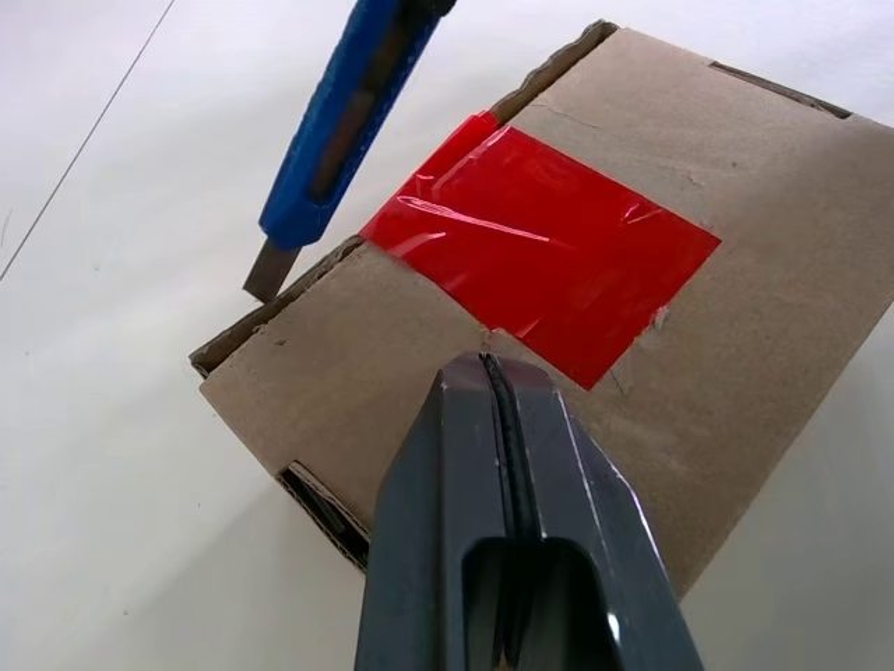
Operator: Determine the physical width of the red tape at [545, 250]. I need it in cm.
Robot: 5.9 cm.
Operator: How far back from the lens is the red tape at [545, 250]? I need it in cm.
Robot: 11.9 cm.
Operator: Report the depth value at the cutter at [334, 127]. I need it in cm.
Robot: 10.6 cm.
